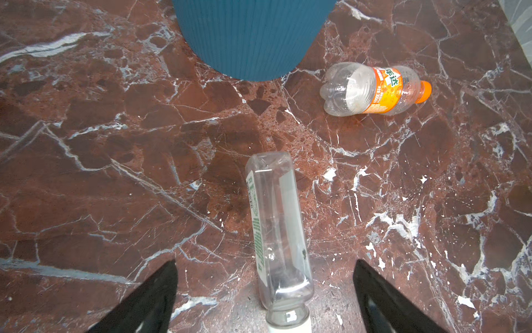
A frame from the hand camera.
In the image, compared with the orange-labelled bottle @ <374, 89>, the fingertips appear lower.
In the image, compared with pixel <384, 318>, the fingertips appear higher.
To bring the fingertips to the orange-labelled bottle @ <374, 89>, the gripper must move 136 mm to the right, 63 mm up and 178 mm forward.
